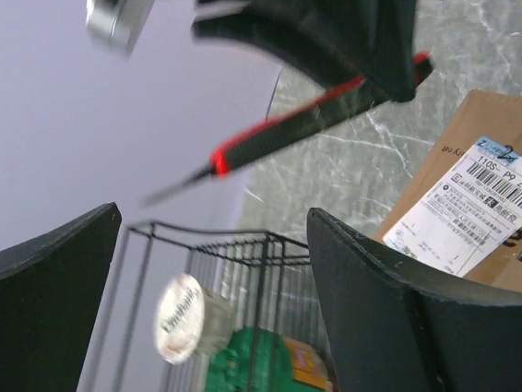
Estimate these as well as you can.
Are my finger tips less than 20 centimetres off from the Chobani cup at column 193, row 317? Answer yes or no.

no

Are my finger tips less than 60 centimetres off from the white printed label at column 469, row 212? Answer yes or no.

yes

